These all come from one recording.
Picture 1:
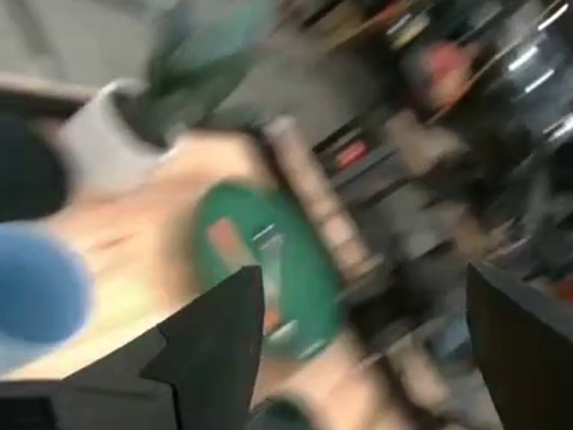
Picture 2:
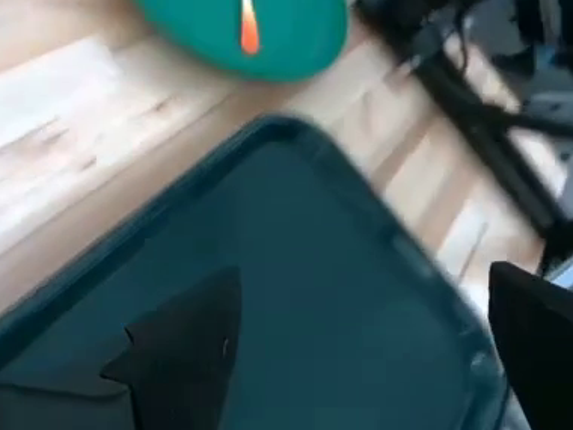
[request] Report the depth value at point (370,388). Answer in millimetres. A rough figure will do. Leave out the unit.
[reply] 417
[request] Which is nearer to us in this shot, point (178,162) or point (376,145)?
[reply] point (178,162)
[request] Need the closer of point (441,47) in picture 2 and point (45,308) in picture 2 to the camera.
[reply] point (45,308) in picture 2
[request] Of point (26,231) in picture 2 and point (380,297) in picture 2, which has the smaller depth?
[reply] point (26,231) in picture 2
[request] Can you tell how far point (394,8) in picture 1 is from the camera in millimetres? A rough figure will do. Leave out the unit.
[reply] 3880
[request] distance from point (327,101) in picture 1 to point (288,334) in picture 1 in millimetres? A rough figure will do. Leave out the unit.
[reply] 3667
